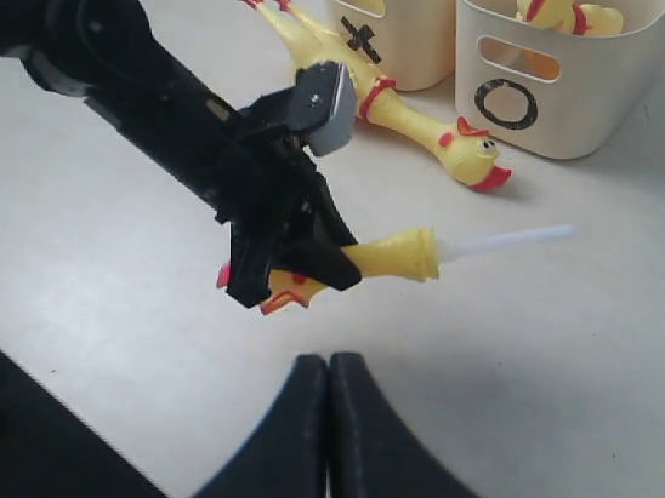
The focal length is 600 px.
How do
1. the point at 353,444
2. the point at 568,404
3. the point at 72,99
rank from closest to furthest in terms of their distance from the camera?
the point at 353,444, the point at 568,404, the point at 72,99

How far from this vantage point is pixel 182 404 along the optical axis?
0.467 metres

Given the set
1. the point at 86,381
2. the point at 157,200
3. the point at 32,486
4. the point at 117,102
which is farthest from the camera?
the point at 32,486

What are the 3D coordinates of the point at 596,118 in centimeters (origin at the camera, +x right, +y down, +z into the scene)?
(23.9, -11.9, 54.4)

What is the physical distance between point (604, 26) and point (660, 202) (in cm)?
17.0

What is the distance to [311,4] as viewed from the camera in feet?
2.719

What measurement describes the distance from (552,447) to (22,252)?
50.0cm

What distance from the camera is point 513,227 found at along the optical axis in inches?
21.45

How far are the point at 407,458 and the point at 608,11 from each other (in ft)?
1.961

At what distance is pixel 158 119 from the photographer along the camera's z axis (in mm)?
311

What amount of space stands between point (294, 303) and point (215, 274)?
0.082 meters

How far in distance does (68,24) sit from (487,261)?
37.5cm

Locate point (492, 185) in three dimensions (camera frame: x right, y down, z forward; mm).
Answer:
(150, -59, 562)

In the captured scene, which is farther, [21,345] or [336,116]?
[21,345]

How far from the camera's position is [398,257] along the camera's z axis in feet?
1.215

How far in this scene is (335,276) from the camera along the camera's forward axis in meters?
0.371

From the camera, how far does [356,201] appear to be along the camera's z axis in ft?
1.912

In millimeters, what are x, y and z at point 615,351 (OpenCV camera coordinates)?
(215, 78, 460)

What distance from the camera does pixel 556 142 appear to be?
0.571m

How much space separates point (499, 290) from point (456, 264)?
0.042m

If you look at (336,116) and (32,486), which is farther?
(32,486)

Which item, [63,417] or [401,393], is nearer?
[401,393]

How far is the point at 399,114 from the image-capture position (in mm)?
597
